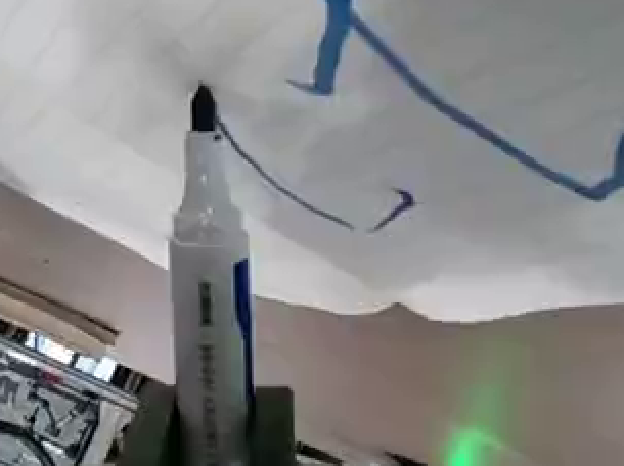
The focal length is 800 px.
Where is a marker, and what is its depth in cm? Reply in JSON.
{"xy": [211, 246], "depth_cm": 13.3}
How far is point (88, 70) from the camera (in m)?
0.15
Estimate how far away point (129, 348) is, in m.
0.84
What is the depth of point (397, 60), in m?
0.11
